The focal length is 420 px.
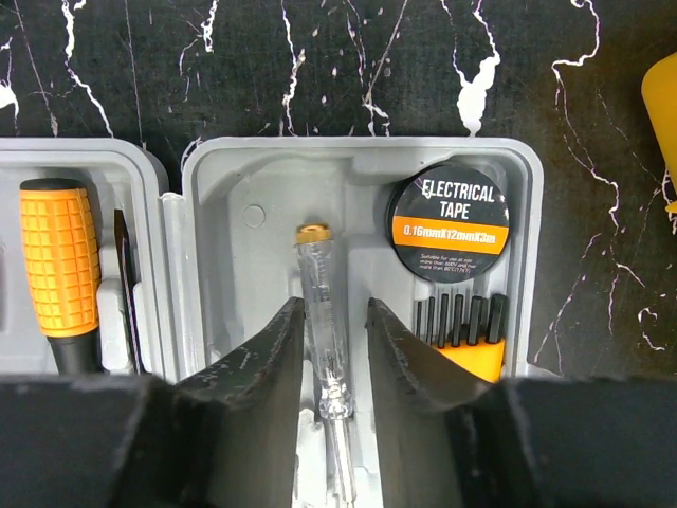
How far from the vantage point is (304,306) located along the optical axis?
0.483 feet

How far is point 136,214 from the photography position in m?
0.141

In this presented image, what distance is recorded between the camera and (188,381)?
7.9 cm

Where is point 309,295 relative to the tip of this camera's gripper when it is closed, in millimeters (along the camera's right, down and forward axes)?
(-11, -5, 8)

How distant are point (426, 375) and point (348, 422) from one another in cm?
9.7

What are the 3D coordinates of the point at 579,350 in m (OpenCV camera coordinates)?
(0.104, 0.041, 0.180)

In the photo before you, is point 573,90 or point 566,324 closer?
point 573,90

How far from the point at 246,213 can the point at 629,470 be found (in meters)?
0.144

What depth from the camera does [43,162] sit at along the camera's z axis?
13.6 cm

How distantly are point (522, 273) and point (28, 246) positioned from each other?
0.573 ft

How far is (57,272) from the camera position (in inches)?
5.58

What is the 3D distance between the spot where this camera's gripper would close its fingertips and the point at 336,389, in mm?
35

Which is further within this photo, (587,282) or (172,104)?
(587,282)

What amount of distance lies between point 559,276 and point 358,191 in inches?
3.64

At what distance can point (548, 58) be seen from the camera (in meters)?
0.152

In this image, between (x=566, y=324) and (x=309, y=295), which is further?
(x=566, y=324)

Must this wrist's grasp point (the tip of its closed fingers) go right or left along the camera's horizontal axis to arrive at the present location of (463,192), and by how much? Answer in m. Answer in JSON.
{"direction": "right", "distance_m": 0.044}

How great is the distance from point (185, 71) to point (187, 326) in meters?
0.093

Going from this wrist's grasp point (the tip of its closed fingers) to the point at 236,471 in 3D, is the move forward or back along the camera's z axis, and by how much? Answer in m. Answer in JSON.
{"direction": "back", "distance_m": 0.091}

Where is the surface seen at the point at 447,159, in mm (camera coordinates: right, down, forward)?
(36, -34, 143)

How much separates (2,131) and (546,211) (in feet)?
0.695

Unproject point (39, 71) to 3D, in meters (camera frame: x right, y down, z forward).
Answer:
(-0.110, -0.068, 0.149)

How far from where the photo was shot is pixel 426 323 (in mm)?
157

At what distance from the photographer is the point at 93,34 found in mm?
147

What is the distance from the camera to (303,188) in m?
0.156
